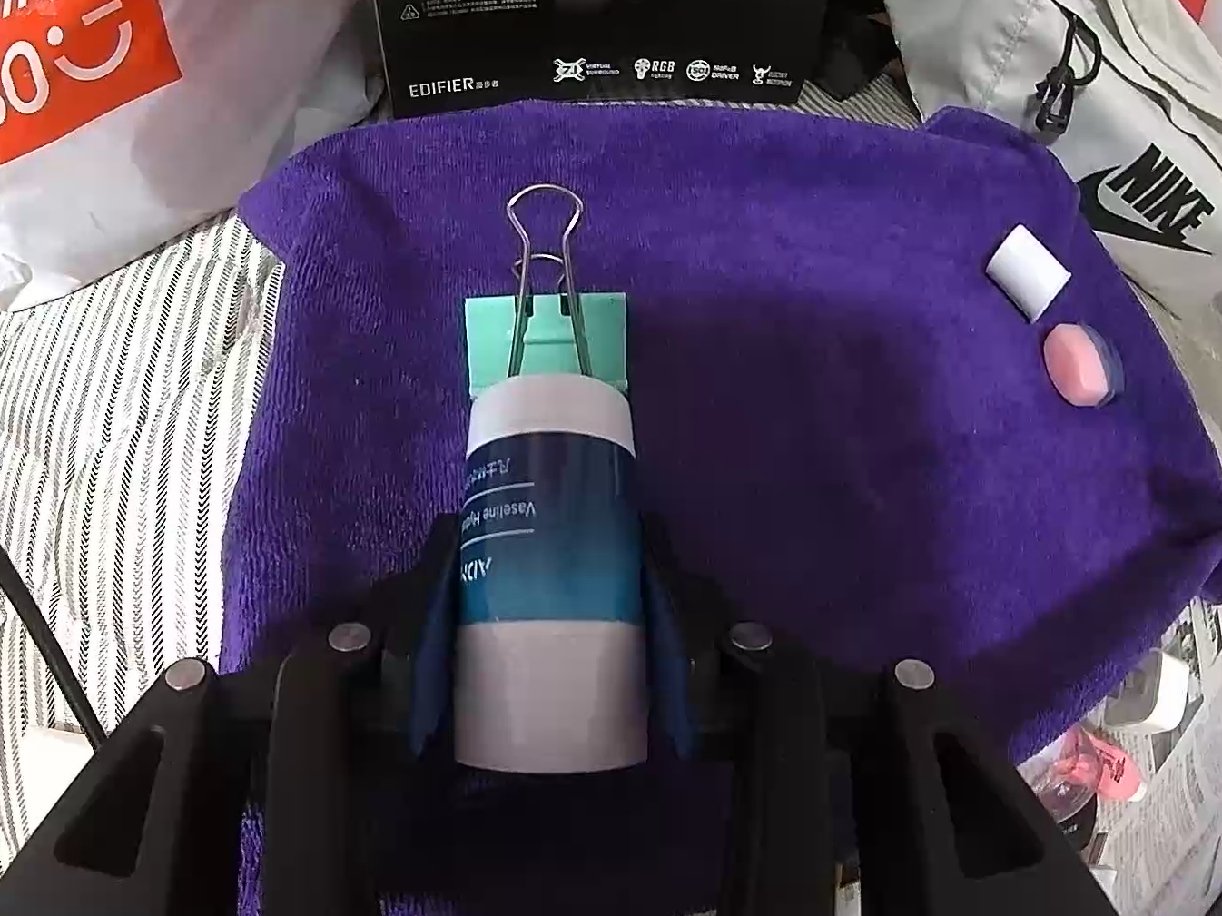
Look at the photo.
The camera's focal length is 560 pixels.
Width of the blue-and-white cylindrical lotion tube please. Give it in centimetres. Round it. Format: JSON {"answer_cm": 3}
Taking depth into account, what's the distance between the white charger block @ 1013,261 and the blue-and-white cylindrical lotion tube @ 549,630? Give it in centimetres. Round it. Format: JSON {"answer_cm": 22}
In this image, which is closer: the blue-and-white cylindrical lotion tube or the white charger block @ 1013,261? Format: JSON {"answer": "blue-and-white cylindrical lotion tube"}
